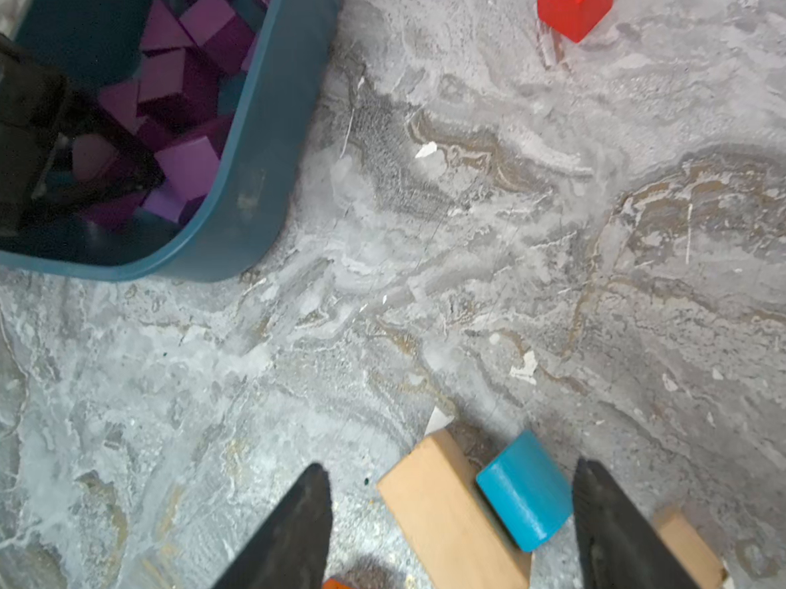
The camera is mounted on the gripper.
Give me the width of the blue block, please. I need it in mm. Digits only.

28

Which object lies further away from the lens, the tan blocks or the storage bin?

storage bin

